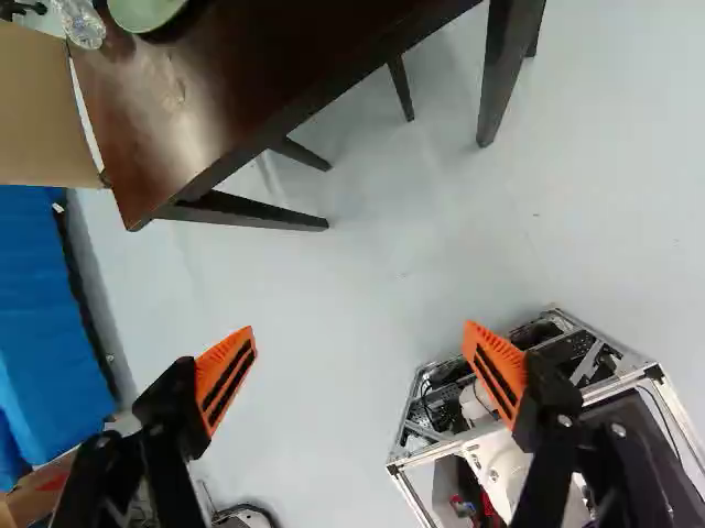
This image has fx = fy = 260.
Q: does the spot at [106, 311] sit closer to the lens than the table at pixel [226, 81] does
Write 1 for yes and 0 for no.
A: 0
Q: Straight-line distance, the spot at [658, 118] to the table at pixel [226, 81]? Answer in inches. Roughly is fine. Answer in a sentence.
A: In the real scene, the spot at [658, 118] and the table at pixel [226, 81] are separated by 46 in, point to point.
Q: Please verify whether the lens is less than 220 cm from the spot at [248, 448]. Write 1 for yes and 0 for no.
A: 1
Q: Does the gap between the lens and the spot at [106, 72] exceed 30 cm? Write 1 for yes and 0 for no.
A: 1
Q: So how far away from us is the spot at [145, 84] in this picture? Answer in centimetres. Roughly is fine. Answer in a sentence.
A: In camera coordinates, the spot at [145, 84] has a depth of 43 cm.
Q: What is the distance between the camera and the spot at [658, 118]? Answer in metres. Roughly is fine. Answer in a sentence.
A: The camera is separated from the spot at [658, 118] by 0.75 m.
